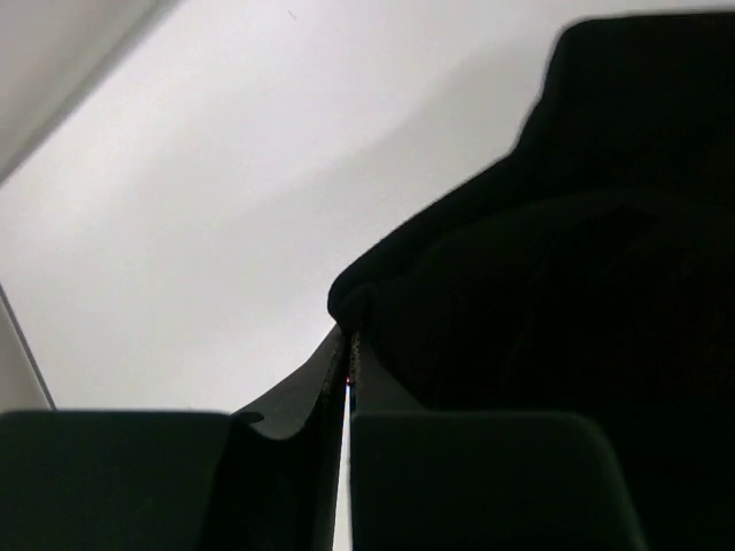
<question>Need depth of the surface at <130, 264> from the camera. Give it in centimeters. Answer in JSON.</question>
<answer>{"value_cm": 39.6}</answer>
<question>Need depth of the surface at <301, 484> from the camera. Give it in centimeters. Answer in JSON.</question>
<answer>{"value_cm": 5.4}</answer>
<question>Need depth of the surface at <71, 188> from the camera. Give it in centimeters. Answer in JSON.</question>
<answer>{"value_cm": 41.4}</answer>
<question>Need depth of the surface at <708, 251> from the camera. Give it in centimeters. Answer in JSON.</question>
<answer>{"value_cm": 21.1}</answer>
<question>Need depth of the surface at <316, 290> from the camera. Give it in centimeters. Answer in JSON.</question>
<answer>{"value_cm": 33.3}</answer>
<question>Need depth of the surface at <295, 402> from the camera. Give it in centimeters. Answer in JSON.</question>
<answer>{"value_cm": 8.3}</answer>
